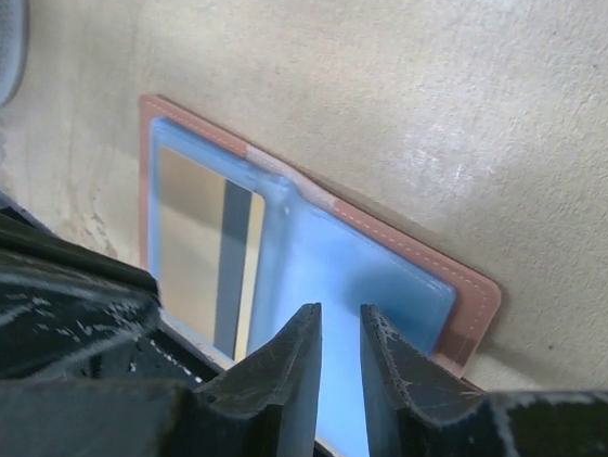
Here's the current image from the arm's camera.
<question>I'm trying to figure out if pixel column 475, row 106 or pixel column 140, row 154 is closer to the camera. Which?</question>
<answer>Pixel column 475, row 106</answer>
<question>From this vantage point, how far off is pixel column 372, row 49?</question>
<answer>13.2cm</answer>
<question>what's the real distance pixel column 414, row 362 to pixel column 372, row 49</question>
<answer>8.7cm</answer>
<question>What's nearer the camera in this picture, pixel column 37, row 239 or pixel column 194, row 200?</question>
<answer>Pixel column 37, row 239</answer>
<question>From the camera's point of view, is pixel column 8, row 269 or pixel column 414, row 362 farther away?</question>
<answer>Pixel column 8, row 269</answer>
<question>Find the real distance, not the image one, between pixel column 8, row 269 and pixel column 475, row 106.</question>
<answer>12.7cm</answer>
